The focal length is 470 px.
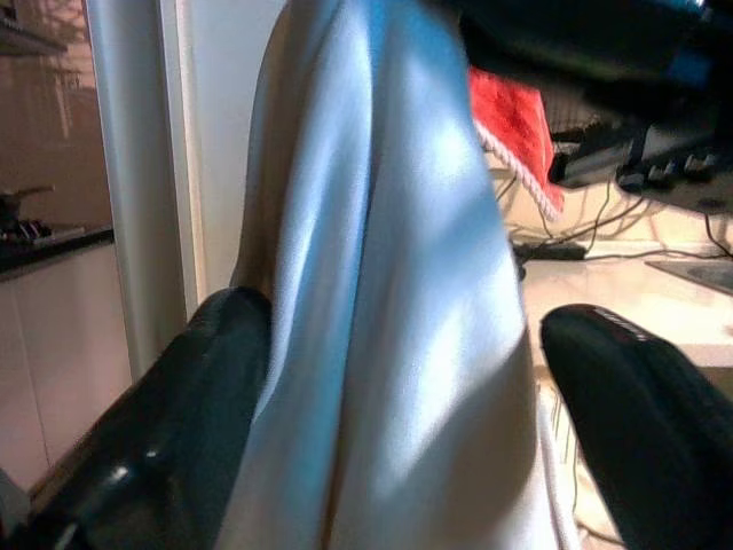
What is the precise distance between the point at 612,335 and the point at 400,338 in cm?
3.7

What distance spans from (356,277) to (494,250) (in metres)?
0.027

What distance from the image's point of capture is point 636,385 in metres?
0.071

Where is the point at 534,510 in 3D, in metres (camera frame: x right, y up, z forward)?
(0.030, -0.043, 0.086)

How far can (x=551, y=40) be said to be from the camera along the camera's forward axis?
0.293 ft

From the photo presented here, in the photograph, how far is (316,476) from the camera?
8.8cm

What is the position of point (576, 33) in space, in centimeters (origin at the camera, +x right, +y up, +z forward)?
(4.0, 4.7, 8.9)

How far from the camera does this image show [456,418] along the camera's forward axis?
0.085 meters

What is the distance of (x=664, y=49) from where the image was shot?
90 millimetres

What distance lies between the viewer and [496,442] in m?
0.087

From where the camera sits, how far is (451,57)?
93 mm

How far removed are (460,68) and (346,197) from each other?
1.42 inches

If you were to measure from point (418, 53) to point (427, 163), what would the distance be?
0.074ft

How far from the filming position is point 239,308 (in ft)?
0.290

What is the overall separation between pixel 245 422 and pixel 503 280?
55 mm

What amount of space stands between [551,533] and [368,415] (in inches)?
1.57

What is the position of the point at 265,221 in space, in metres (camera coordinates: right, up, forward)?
(-0.024, 0.012, 0.105)

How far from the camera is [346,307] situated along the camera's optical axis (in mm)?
90
